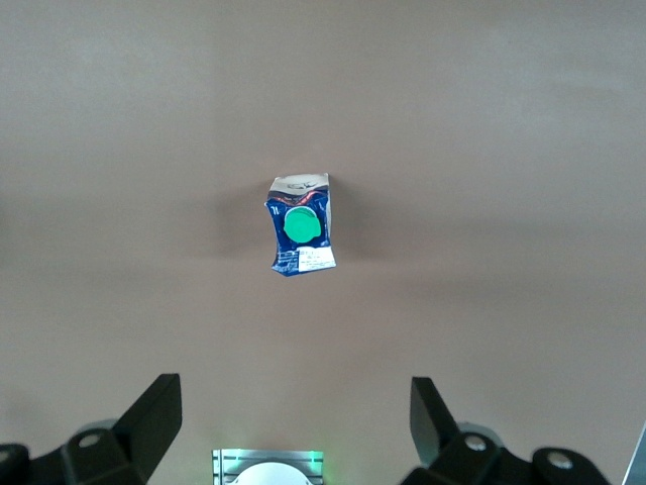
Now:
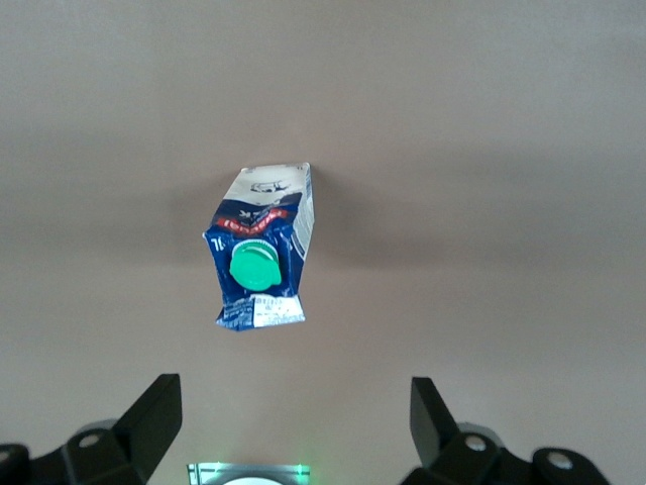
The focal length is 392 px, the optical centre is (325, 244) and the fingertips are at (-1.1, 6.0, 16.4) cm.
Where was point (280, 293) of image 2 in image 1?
[319, 245]
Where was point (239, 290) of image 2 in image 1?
[289, 243]
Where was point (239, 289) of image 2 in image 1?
[289, 242]
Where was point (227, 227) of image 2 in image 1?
[280, 201]
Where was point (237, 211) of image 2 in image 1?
[283, 196]
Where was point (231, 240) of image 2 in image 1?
[285, 207]
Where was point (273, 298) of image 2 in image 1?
[313, 249]
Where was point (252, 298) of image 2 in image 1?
[297, 251]
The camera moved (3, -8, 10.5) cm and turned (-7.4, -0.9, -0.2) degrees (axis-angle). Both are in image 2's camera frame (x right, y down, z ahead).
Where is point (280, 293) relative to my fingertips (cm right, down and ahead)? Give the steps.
Same point in image 1: (319, 245)
Lens distortion: small
With the camera's turn undone = (319, 245) rotated by (7.4, 0.9, 0.2) degrees = (325, 194)
Shift in y = 194 - 293 = -99 px
Pixels from centre = 194 - 244 = -50 px
Depth = (focal length * move down - pixels from centre * move ahead) / shift = (392 * (-8) - (-50) * 10.5) / (-99) = (-3136 - (-525)) / (-99) = -2611 / (-99) = 26.4 cm
Right of the camera = (x - centre x) * depth / focal length = (280 - 325) * 26.4 / 392 = -3.0 cm
Down from the camera = (y - centre y) * depth / focal length = (293 - 244) * 26.4 / 392 = 3.3 cm
From the fingertips = (right, down, depth) - fingertips = (-3.0, 3.3, 26.4) - (-1.1, 6.0, 16.4) = (-1.9, -2.7, 10.0) cm
Between the fingers? no
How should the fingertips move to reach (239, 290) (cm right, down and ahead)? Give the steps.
Same point in image 1: (289, 243)
Lens distortion: small
With the camera's turn undone = (289, 243) rotated by (7.4, 0.9, 0.2) degrees = (295, 192)
Shift in y = 192 - 290 = -98 px
Pixels from centre = 192 - 244 = -52 px
Depth = (focal length * move down - pixels from centre * move ahead) / shift = (392 * (-8) - (-52) * 10.5) / (-98) = (-3136 - (-546)) / (-98) = -2590 / (-98) = 26.4 cm
Right of the camera = (x - centre x) * depth / focal length = (239 - 325) * 26.4 / 392 = -5.8 cm
Down from the camera = (y - centre y) * depth / focal length = (290 - 244) * 26.4 / 392 = 3.1 cm
From the fingertips = (right, down, depth) - fingertips = (-5.8, 3.1, 26.4) - (-1.1, 6.0, 16.4) = (-4.7, -2.9, 10.0) cm
Between the fingers? no
